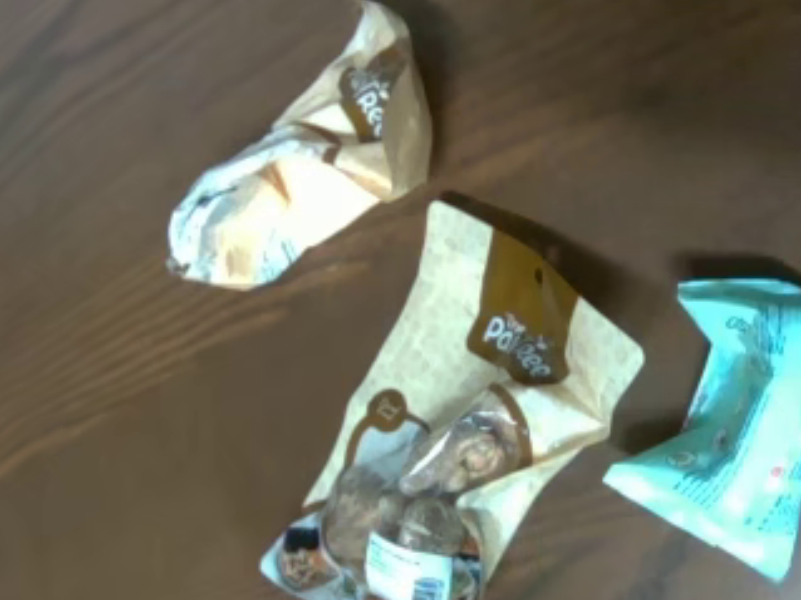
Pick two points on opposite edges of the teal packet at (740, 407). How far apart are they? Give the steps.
True size: about 11.2 cm
Edges: (693, 533), (788, 284)
Apparent size = sqrt((788 - 693)^2 + (533 - 284)^2) = 267 px
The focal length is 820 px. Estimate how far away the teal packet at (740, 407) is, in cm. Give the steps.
Depth = focal length * true size / apparent size = 820 * 11.2 / 267 = 34.4 cm
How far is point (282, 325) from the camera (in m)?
0.477
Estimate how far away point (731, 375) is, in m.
0.354
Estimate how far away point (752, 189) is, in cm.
36.8
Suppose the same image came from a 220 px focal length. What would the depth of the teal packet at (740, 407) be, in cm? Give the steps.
Depth = focal length * true size / apparent size = 220 * 11.2 / 267 = 9.2 cm
